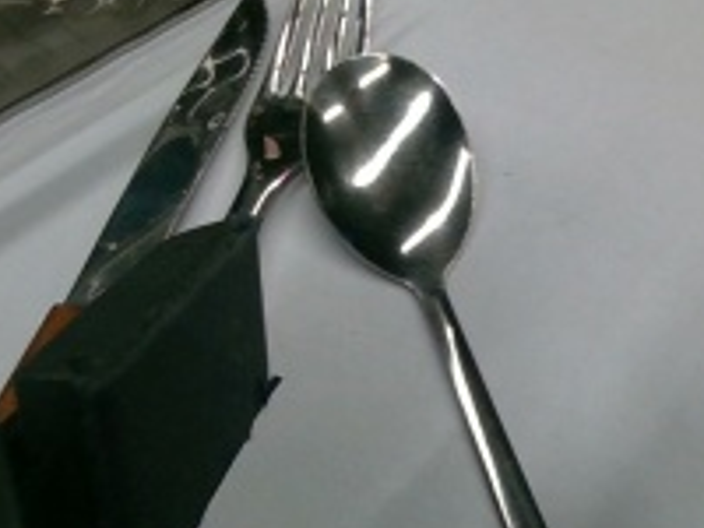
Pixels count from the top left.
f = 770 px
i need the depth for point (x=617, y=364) 0.145 m
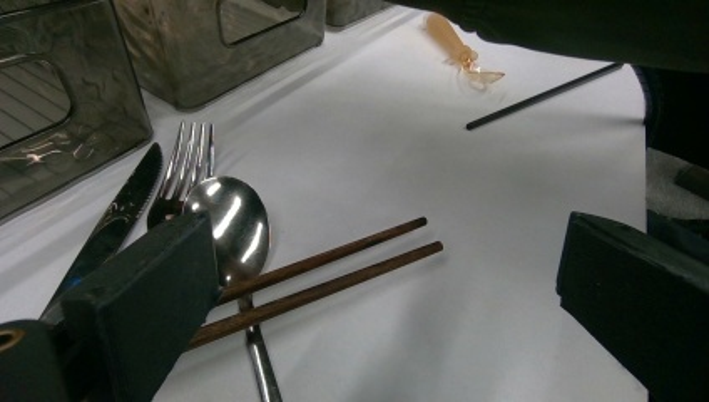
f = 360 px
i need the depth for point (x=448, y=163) 0.227 m
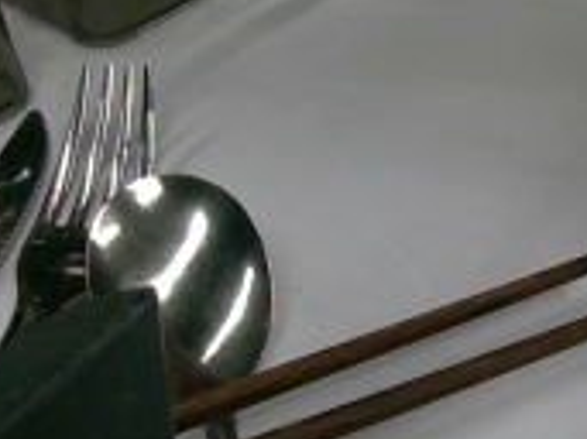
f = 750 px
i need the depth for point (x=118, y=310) 0.085 m
